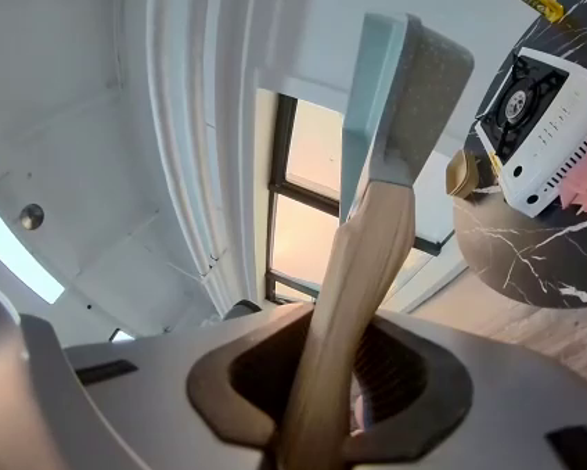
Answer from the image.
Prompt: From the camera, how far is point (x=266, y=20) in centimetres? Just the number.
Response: 81

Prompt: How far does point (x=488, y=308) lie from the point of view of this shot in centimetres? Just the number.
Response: 92

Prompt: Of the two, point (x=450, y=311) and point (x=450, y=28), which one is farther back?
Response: point (x=450, y=311)

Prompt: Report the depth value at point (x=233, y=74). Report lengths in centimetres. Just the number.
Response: 111

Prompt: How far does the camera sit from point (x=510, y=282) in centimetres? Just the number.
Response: 26

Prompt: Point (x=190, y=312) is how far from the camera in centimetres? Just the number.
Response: 466

